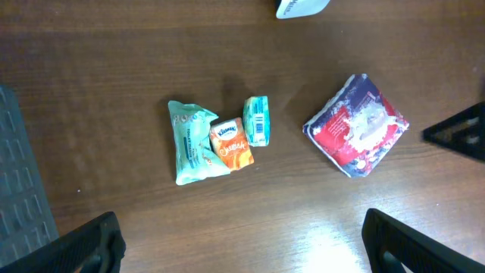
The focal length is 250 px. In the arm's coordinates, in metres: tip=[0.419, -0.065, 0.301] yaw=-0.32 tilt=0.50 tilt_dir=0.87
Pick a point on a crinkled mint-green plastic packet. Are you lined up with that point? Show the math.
Crinkled mint-green plastic packet: pixel (199, 164)
Spot straight below the gripper: (205, 160)
Error right in the image ~ -0.008 m
Error up in the image ~ -0.005 m
Image right, in the arm's axes = (cos(yaw), sin(yaw)) = (cos(-0.32), sin(-0.32)) = (0.949, -0.315)
Image up, in the arm's axes = (-sin(yaw), cos(yaw)) = (0.315, 0.949)
Move = error right * image right + error up * image up = -0.008 * (0.949, -0.315) + (-0.005) * (0.315, 0.949) = (-0.009, -0.002) m
Target = tip + move = (0.419, -0.065) + (-0.009, -0.002) = (0.410, -0.067) m
Distance to move = sqrt((-0.009)**2 + (-0.002)**2) = 0.009 m
Lined up (within 0.02 m)? 0.009 < 0.02, so yes
